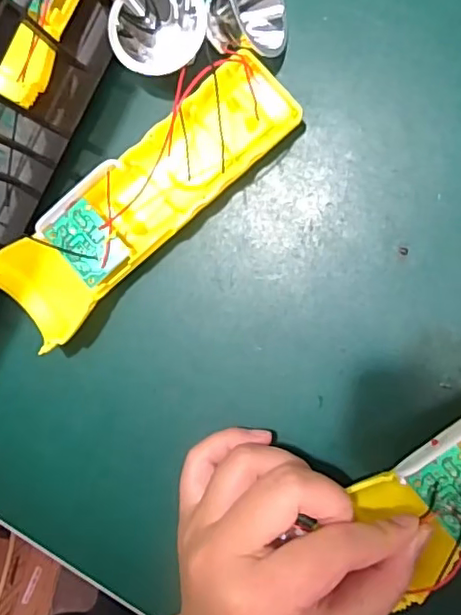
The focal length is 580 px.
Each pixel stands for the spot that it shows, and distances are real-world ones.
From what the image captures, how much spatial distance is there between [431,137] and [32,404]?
23.7 cm

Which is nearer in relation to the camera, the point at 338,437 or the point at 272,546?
the point at 272,546

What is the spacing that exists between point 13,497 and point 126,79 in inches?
8.77

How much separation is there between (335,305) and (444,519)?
4.03 inches

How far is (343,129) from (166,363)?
0.469 feet

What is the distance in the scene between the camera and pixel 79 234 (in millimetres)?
268

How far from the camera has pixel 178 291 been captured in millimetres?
291

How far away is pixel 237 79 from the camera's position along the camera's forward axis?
0.880 feet

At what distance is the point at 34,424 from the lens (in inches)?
11.92

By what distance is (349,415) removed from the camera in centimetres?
27.5

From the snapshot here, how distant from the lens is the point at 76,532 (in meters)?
0.300

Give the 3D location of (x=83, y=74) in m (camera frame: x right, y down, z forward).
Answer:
(-0.072, -0.115, 0.283)

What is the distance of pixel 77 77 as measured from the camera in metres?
0.283

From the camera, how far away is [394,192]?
27.0 centimetres

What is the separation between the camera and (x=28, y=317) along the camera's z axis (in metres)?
0.296

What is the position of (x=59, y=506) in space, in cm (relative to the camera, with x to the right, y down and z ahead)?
(-8.8, 10.3, 30.1)

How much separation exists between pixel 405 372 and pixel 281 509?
9.4 cm

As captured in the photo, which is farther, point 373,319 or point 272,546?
point 373,319

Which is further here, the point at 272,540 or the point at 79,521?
the point at 79,521

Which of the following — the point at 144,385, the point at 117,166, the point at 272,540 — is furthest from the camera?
the point at 144,385

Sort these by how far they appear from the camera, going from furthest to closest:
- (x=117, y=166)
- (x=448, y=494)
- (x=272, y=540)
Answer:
(x=117, y=166) > (x=448, y=494) > (x=272, y=540)

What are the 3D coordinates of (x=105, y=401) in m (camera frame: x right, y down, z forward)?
(-0.064, 0.048, 0.299)
